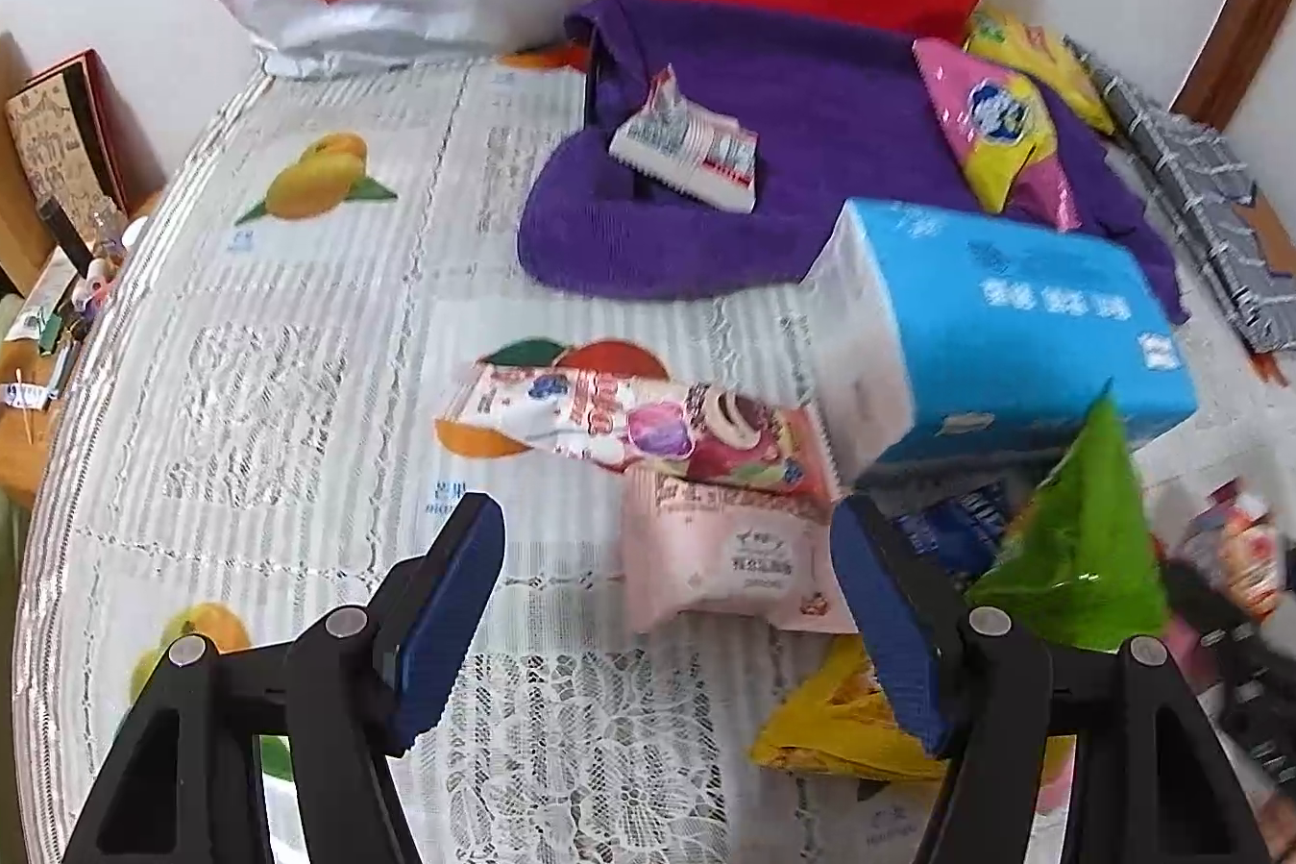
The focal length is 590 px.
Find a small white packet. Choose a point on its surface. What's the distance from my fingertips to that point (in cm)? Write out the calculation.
Where the fingertips would meet: pixel (666, 505), depth ≈ 13.1 cm
Small white packet: pixel (674, 141), depth ≈ 23.9 cm
Ahead = object depth - fingertip depth = 23.9 - 13.1 = 10.8 cm
Right of the fingertips ≈ 0.3 cm
Down from the fingertips ≈ -12.4 cm
Straight-line distance = √(ahead² + right² + down²) = √(10.8² + 0.3² + (-12.4)²) = 16.4 cm
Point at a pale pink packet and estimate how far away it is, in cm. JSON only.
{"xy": [701, 549], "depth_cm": 15.6}
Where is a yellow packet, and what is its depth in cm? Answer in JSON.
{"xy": [994, 37], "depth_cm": 35.8}
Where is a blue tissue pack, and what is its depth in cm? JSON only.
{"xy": [963, 336], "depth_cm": 16.1}
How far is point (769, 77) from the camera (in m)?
0.33
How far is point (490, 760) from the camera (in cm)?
13.0
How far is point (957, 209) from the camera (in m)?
0.28
